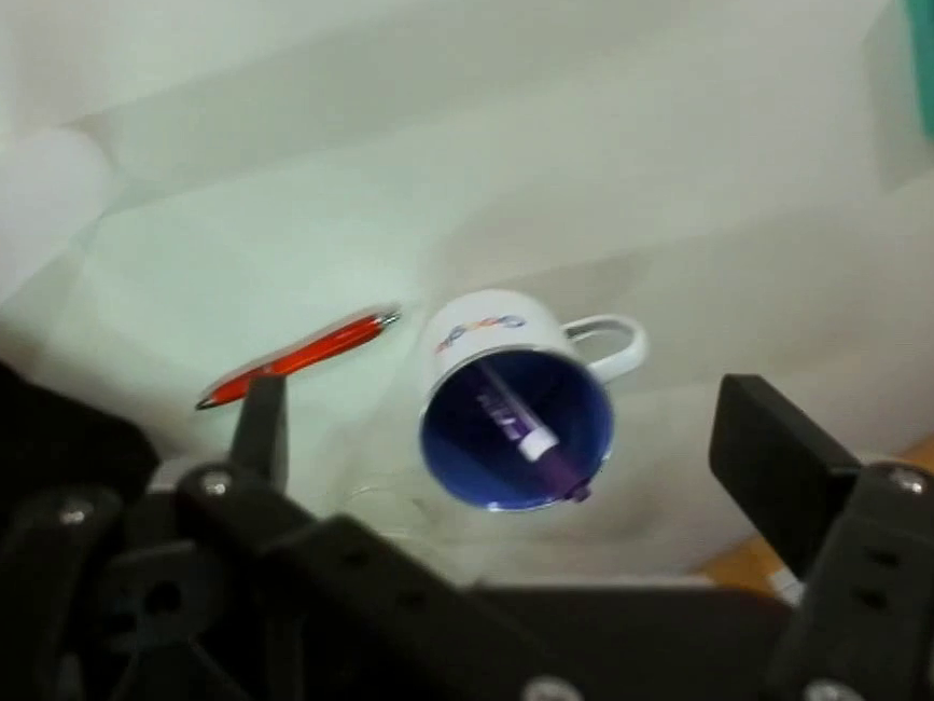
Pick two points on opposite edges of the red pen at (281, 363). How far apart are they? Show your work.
Physical span ≈ 13.7 cm
Opposite edges: (197, 402), (398, 311)
Apparent span = √((398 − 197)² + (402 − 311)²) = 221 px
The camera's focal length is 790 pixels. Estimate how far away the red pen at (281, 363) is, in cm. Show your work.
Distance from the camera = focal length × physical span ÷ apparent span = 790 × 13.7 ÷ 221 = 49.0 cm
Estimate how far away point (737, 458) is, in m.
0.15
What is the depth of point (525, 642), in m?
0.08
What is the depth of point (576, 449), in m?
0.41
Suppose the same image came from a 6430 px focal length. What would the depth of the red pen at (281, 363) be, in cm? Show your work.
Distance from the camera = focal length × physical span ÷ apparent span = 6430 × 13.7 ÷ 221 = 398.6 cm
